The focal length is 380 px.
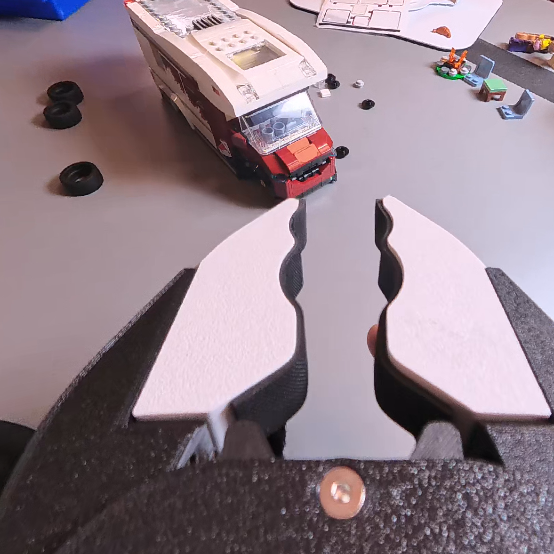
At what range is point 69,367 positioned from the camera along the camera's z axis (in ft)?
0.72

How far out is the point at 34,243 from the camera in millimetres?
264

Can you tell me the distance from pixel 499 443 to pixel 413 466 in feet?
0.05

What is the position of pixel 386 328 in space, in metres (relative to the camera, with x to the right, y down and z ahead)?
(0.023, 0.010, 0.077)

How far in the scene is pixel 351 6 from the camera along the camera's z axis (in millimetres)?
382

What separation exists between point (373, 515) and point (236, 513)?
1.7cm

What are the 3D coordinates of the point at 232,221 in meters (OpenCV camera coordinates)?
(-0.026, -0.038, 0.256)

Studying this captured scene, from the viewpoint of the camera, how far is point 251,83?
204 mm

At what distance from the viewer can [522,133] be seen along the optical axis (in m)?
0.27

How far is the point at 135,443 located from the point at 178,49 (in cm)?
23.4

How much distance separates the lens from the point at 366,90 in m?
0.32

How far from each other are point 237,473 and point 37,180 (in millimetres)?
302

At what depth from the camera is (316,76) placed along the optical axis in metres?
0.21

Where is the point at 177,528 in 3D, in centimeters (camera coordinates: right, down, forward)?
(-1.1, 3.0, 5.4)

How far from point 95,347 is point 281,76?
0.583 feet

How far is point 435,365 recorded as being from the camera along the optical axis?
69 mm

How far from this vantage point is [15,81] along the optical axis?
0.36m
